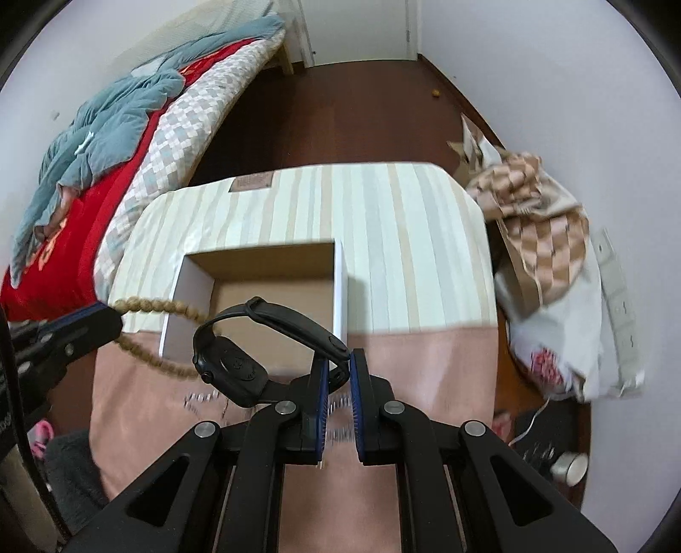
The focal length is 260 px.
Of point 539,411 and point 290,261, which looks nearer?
point 290,261

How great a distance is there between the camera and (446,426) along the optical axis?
0.237 ft

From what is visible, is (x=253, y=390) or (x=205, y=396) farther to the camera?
(x=205, y=396)

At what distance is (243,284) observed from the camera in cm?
30.9

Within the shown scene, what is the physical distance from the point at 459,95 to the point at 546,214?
3.690 ft

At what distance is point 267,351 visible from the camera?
276mm

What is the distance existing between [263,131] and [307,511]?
1.534 metres

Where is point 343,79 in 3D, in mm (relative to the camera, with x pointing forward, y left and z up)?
(1404, -28, 1463)

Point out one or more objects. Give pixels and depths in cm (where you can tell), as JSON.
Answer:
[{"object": "black smartwatch", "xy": [238, 365], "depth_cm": 12.3}, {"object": "open cardboard box", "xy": [260, 264], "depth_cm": 28.1}, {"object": "checked bag", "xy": [540, 221], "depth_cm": 53.0}, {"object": "power strip", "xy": [616, 297]}]

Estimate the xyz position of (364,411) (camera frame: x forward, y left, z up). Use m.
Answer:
(0.081, -0.008, -0.041)

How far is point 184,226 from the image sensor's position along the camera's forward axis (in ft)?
1.215

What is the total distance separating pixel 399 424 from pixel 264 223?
32.9 cm

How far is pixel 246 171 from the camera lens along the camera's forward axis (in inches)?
42.67

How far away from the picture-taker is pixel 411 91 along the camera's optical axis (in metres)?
1.254

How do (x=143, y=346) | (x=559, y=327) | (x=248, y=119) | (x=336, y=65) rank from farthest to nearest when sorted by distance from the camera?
(x=336, y=65)
(x=248, y=119)
(x=559, y=327)
(x=143, y=346)

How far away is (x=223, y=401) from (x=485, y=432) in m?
0.278

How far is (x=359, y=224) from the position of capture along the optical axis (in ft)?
1.071

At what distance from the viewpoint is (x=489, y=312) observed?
0.864 feet
